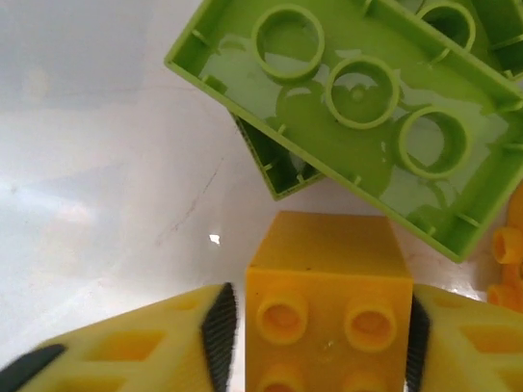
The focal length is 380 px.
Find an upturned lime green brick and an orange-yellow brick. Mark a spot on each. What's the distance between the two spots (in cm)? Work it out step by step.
Upturned lime green brick: at (361, 115), depth ≈ 7.2 cm
Orange-yellow brick: at (326, 282), depth ≈ 6.6 cm
Difference across the image ≈ 3.1 cm
Depth difference = 7.2 - 6.6 = 0.6 cm
Total distance = √(difference across the image² + depth difference²) = √(3.1² + 0.6²) = 3.2 cm
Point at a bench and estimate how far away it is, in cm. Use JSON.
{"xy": [87, 171], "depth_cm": 11.2}
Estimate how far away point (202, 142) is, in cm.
10.8
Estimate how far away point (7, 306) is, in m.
0.121
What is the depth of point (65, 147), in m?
0.112
